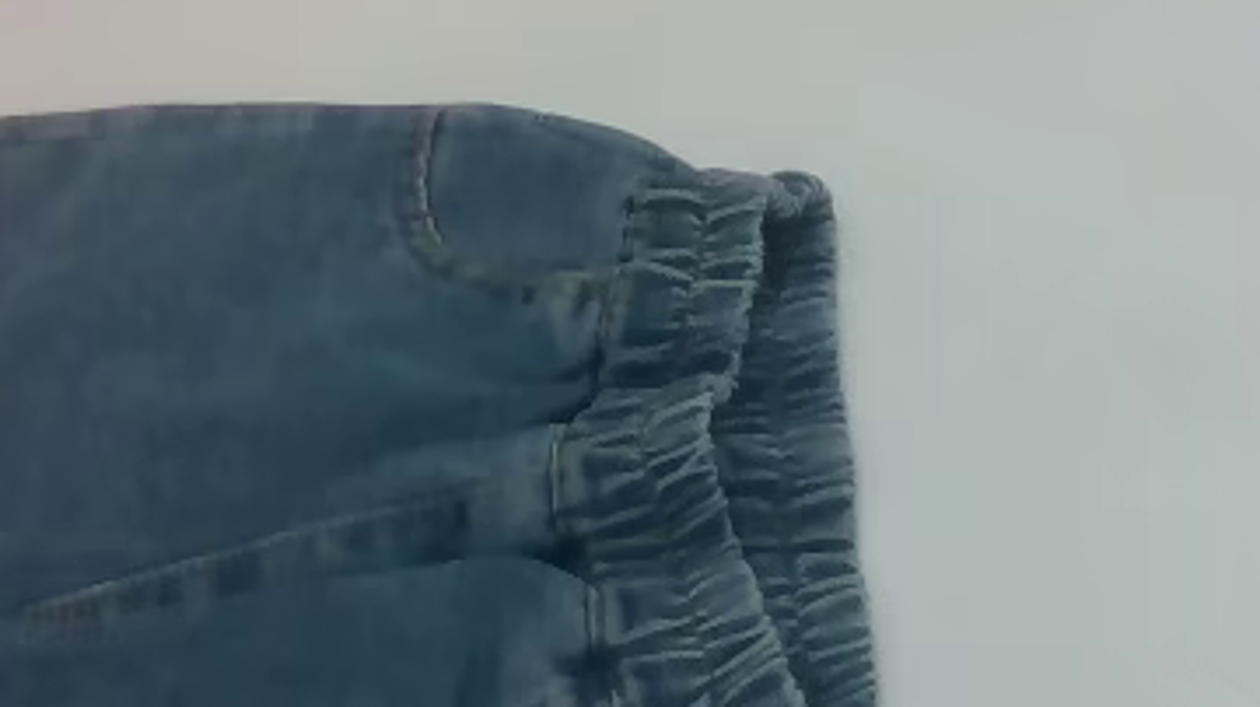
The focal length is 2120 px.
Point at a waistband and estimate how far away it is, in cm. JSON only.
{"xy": [736, 572], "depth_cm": 53.3}
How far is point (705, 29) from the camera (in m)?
0.655
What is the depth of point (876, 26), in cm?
64.8
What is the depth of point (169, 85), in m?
0.666
